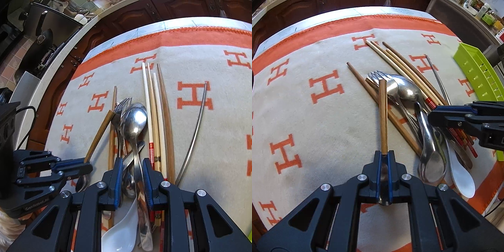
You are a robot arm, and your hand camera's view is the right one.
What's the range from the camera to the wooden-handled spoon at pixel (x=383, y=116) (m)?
Roughly 0.132 m
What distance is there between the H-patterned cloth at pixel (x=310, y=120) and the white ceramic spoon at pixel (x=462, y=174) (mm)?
Roughly 208 mm
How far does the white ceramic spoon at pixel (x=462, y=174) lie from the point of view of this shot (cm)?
Roughly 12.4 cm
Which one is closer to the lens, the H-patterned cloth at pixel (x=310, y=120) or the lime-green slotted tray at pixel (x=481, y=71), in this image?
The H-patterned cloth
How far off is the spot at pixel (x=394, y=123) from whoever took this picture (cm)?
Roughly 13.9 cm
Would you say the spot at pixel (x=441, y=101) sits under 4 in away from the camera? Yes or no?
No
